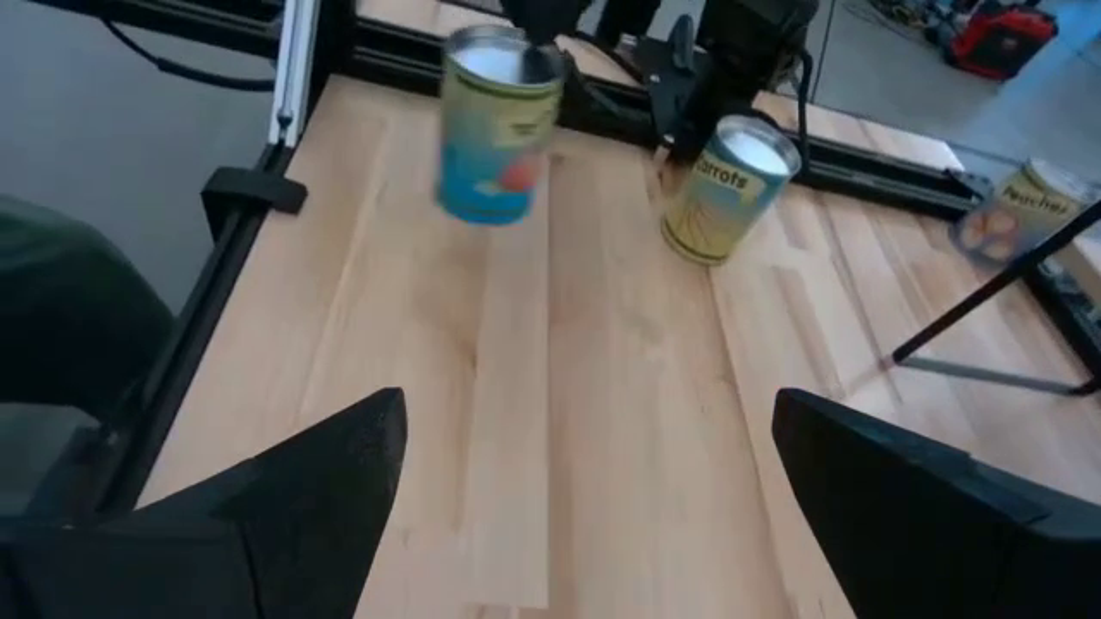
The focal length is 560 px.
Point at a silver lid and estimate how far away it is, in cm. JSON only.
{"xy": [491, 50], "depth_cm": 34.8}
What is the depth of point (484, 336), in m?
0.361
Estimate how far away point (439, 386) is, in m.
0.330
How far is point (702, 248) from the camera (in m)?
0.452
